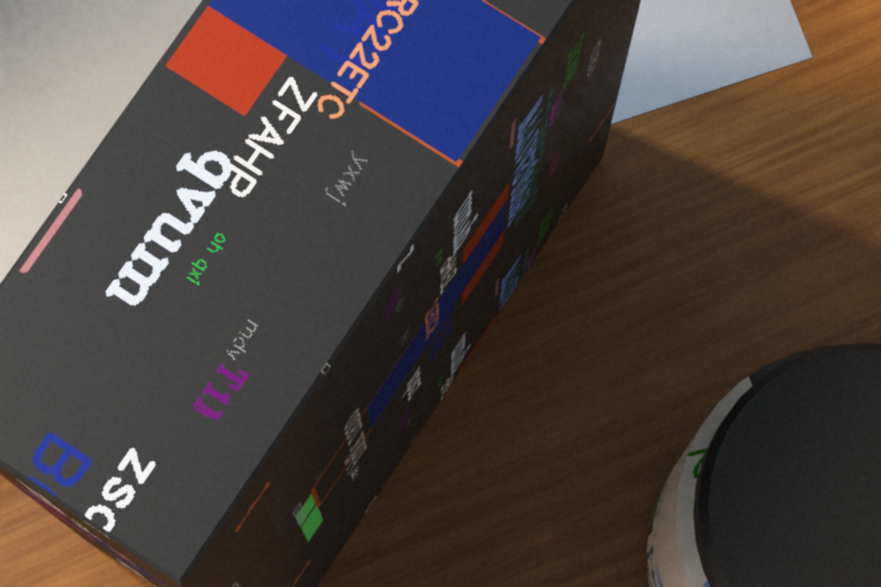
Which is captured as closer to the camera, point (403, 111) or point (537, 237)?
point (403, 111)

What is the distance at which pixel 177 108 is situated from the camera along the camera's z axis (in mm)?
433

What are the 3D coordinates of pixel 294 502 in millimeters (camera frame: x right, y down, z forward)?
(-30, 43, 485)

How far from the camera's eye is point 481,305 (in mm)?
588

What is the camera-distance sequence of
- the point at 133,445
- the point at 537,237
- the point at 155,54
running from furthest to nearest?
the point at 155,54 > the point at 537,237 > the point at 133,445

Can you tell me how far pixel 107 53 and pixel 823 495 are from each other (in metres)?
0.247

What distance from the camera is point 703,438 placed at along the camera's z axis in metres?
0.544

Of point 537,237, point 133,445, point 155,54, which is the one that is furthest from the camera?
point 155,54

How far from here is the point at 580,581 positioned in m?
0.623

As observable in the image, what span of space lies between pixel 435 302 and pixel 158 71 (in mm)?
96

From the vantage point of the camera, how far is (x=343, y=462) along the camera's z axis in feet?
1.709

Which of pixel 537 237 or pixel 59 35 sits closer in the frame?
pixel 537 237

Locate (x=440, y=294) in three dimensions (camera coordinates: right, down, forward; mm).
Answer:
(0, 0, 505)

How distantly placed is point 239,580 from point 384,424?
80 mm

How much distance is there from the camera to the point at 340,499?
555mm

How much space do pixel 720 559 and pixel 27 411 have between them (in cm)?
17.1

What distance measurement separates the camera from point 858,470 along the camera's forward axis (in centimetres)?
52.4

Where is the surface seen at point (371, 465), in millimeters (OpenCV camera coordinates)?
(-17, 42, 572)

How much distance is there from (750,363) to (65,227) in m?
0.258

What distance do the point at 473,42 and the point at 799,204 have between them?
0.230m

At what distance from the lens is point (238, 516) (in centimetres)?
42.8

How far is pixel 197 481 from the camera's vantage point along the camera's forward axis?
41.8cm
